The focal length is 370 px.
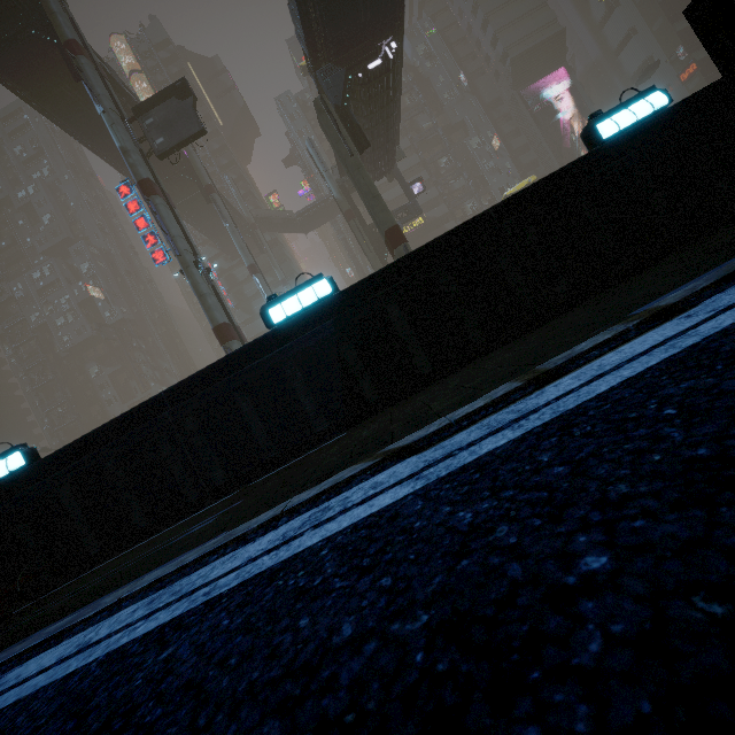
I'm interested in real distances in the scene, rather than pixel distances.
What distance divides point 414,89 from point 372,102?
45.6m

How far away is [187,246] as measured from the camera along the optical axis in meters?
20.3

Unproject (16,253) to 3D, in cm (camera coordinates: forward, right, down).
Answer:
(6569, -6271, -2042)

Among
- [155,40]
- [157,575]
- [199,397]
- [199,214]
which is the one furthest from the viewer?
[155,40]

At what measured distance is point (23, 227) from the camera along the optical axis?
65.8 meters

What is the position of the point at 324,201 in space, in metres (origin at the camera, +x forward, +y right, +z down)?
(53.22, -6.24, -24.03)

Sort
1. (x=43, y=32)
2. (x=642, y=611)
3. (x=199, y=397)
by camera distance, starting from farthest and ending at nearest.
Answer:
(x=43, y=32)
(x=199, y=397)
(x=642, y=611)

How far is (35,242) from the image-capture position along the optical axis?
64.0 meters

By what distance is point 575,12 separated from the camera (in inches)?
2857

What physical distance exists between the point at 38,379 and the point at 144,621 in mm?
81775

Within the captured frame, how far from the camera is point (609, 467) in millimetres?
925

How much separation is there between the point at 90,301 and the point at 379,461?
78.2 metres

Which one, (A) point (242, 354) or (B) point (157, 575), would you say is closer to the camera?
(B) point (157, 575)

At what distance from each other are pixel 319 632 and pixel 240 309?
63803 mm

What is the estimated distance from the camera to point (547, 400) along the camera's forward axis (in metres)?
1.76

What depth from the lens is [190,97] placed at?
21266mm

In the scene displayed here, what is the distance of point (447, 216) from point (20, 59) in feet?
158

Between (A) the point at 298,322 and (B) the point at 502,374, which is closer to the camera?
(B) the point at 502,374

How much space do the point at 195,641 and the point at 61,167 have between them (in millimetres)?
91580

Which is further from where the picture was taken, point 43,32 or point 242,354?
point 43,32

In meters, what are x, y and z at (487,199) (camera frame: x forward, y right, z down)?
(59.25, 19.35, -27.13)

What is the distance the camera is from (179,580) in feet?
7.48

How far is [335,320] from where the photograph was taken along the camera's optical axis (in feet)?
18.7
